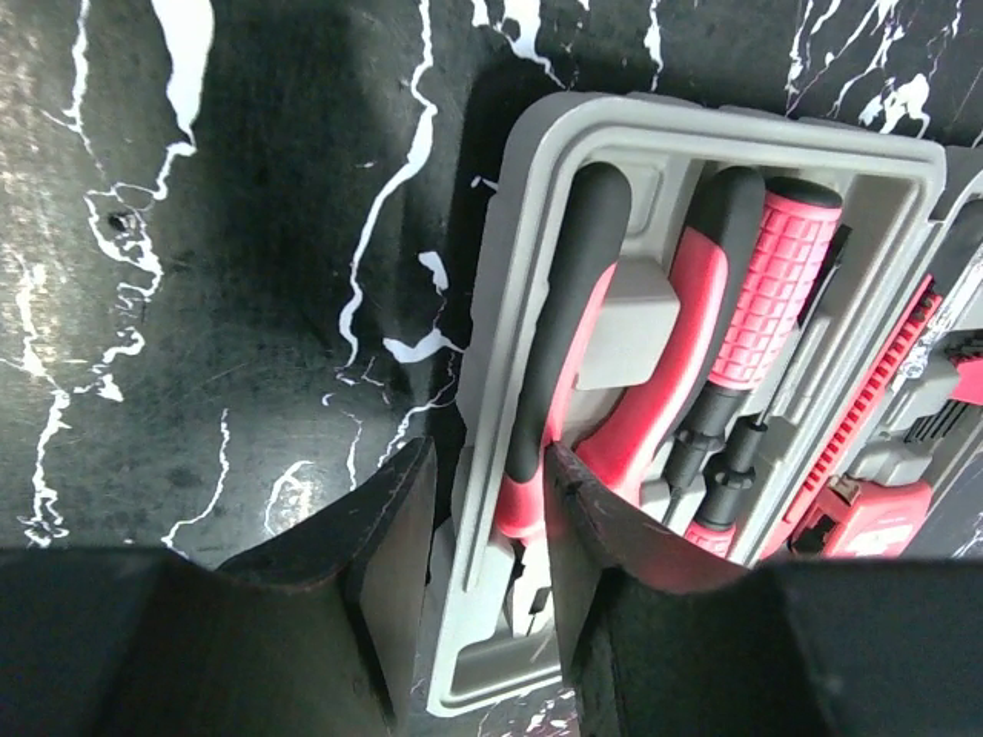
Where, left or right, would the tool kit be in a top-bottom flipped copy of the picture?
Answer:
right
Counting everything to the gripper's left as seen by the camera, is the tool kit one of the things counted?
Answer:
no
